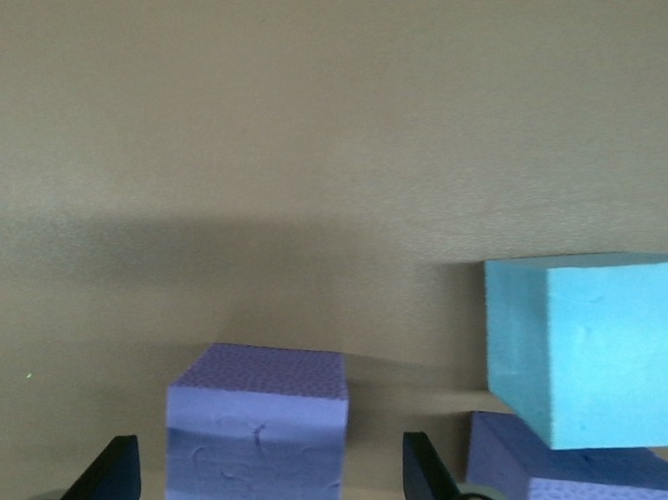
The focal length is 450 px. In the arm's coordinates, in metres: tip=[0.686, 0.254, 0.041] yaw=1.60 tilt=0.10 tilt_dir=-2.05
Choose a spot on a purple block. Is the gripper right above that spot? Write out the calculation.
Purple block: at (615, 484)
Spot straight below the gripper: (271, 441)
Offset right in the image ~ 0.116 m
Offset up in the image ~ -0.008 m
Image right, in the arm's axes = (cos(yaw), sin(yaw)) = (cos(1.60), sin(1.60)) = (-0.029, 1.000)
Image up, in the arm's axes = (-sin(yaw), cos(yaw)) = (-1.000, -0.029)
Move = offset right * image right + offset up * image up = 0.116 * (-0.029, 1.000) + (-0.008) * (-1.000, -0.029) = (0.005, 0.116) m
Target = tip + move = (0.686, 0.254) + (0.005, 0.116) = (0.691, 0.370) m
Distance to move = sqrt(0.005**2 + 0.116**2) = 0.116 m
Lined up (within 0.02 m)? 0.116 >= 0.02, so no
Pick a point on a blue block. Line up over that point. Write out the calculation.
Blue block: at (579, 322)
Spot straight below the gripper: (271, 441)
Offset right in the image ~ 0.101 m
Offset up in the image ~ 0.046 m
Image right, in the arm's axes = (cos(yaw), sin(yaw)) = (cos(1.60), sin(1.60)) = (-0.029, 1.000)
Image up, in the arm's axes = (-sin(yaw), cos(yaw)) = (-1.000, -0.029)
Move = offset right * image right + offset up * image up = 0.101 * (-0.029, 1.000) + 0.046 * (-1.000, -0.029) = (-0.049, 0.100) m
Target = tip + move = (0.686, 0.254) + (-0.049, 0.100) = (0.637, 0.354) m
Distance to move = sqrt((-0.049)**2 + 0.100**2) = 0.111 m
Already lined up (within 0.02 m)? 0.111 >= 0.02, so no
